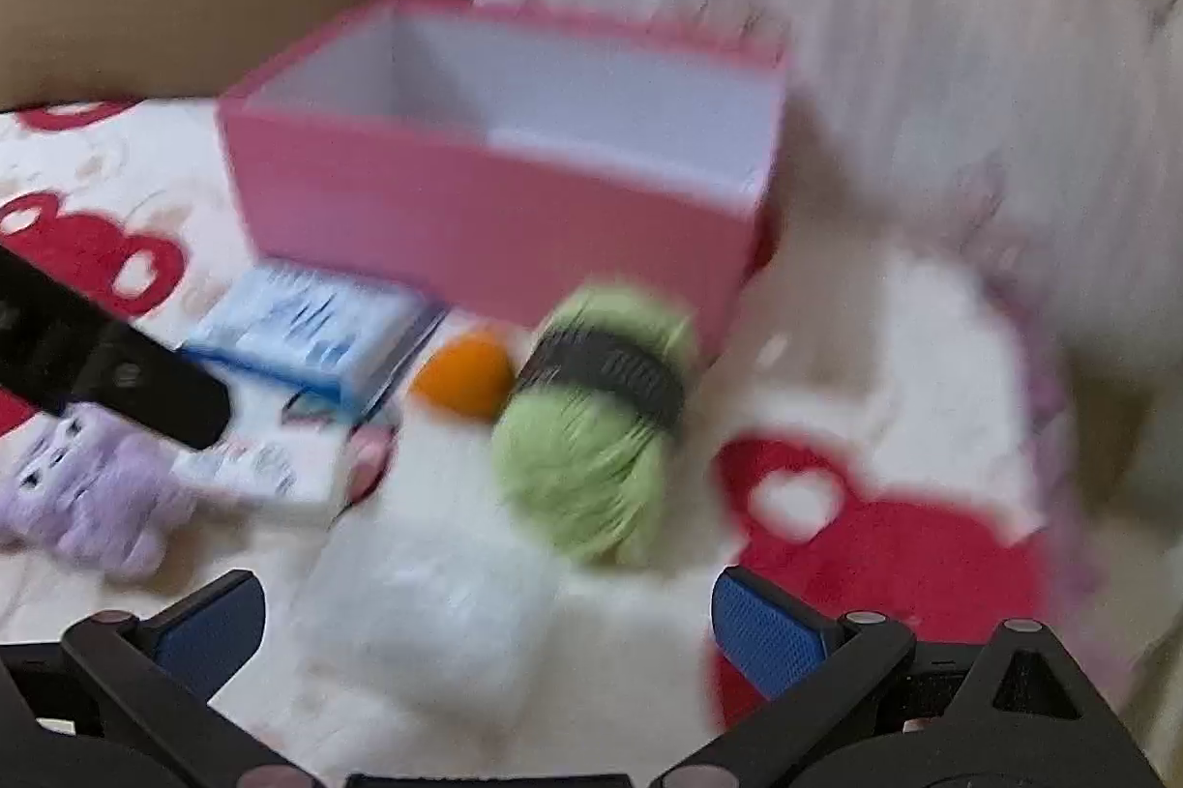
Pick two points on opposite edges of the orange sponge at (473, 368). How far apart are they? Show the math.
True span: about 4.9 cm
Opposite edges: (442, 418), (496, 331)
Span in the image = sqrt((496 - 442)^2 + (418 - 331)^2) = 102 px
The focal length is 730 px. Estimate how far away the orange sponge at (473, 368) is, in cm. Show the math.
Depth = focal length * true span / span in the image = 730 * 4.9 / 102 = 35.1 cm
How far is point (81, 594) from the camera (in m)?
0.268
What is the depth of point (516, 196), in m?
0.321
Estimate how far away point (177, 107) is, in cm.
56.1
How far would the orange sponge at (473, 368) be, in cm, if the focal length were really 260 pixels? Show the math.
Depth = focal length * true span / span in the image = 260 * 4.9 / 102 = 12.5 cm
